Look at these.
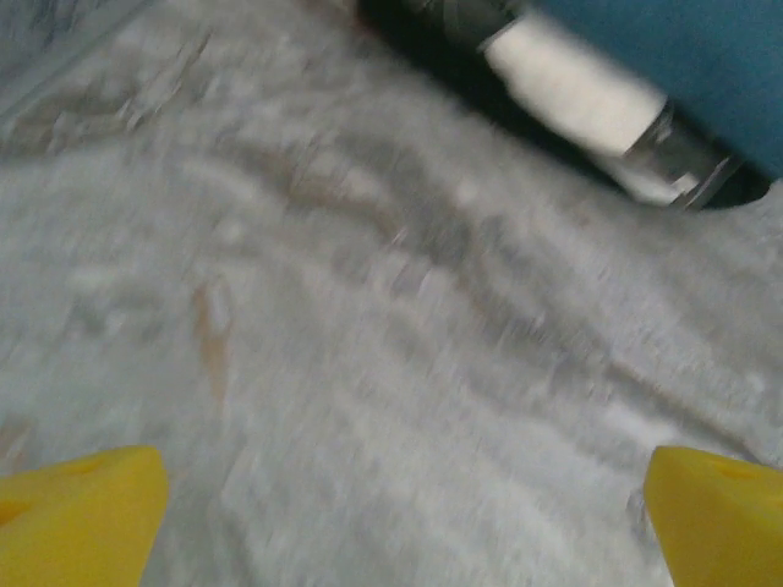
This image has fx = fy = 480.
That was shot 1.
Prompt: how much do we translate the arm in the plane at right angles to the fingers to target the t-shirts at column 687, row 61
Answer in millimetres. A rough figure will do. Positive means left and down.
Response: (-121, -74)

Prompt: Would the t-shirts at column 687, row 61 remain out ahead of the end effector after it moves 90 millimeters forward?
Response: Yes

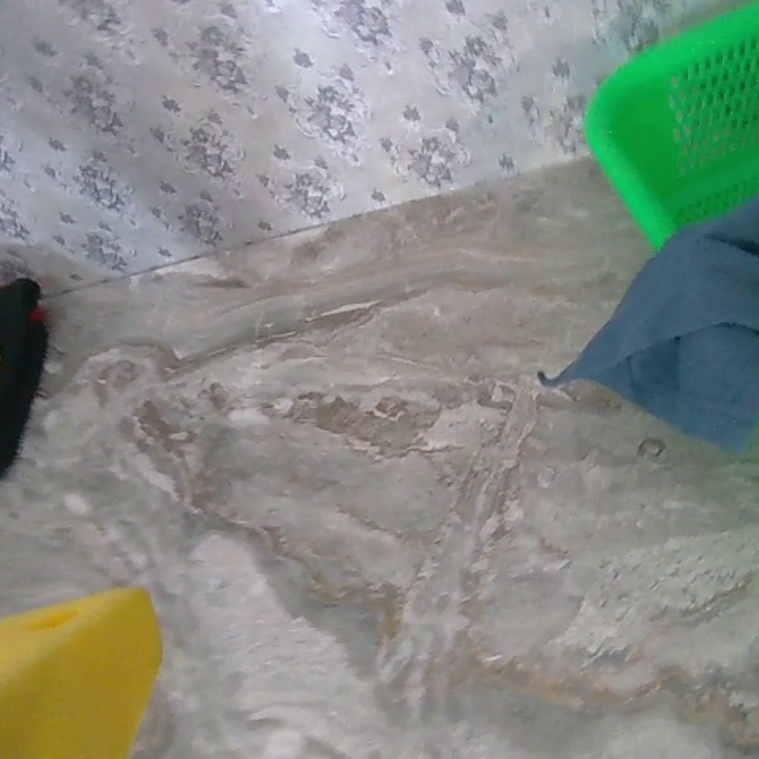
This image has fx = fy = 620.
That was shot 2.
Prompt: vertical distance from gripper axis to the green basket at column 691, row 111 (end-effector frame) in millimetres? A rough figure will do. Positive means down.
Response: -60

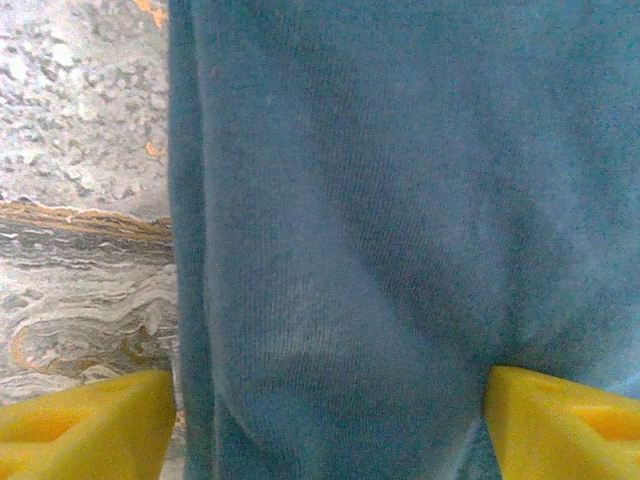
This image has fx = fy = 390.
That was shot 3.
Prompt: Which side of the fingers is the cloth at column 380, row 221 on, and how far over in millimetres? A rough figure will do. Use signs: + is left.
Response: -9

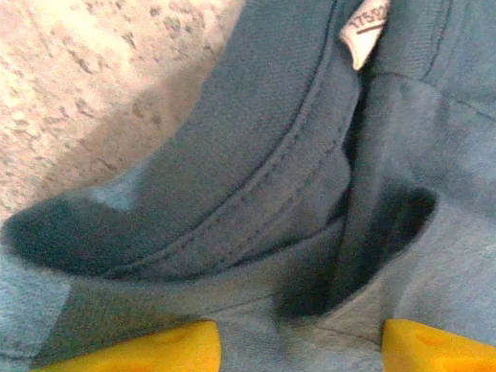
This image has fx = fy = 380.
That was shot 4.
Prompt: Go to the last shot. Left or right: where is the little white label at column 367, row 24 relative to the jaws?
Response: right

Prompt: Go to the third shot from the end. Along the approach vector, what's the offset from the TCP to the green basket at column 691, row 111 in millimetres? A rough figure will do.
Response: 367

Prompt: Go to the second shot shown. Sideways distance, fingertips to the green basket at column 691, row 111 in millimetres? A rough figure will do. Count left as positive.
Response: -154

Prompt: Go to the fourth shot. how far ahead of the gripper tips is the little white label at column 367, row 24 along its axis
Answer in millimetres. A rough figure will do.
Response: 15

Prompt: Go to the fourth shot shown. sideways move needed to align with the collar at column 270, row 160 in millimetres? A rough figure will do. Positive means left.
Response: 6

